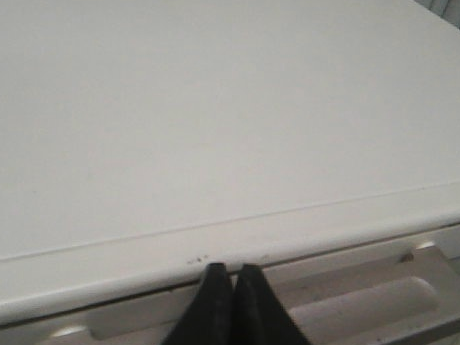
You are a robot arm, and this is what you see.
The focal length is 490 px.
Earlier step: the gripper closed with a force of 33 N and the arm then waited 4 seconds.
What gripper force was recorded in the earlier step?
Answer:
33 N
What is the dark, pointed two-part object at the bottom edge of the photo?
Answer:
It looks like the tips of the robot's gripper.
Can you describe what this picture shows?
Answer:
A close view of a plain white panel with a rounded edge, a greyish part with a recess beneath it, and dark gripper tips at the bottom.
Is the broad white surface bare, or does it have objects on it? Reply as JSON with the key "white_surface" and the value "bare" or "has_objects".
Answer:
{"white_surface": "bare"}
What move in the plane perpendicular to the gripper's axis makes the tool tip face the spot near (352, 308) head-on (mm)?
Answer:
Right 33 mm and down 12 mm.
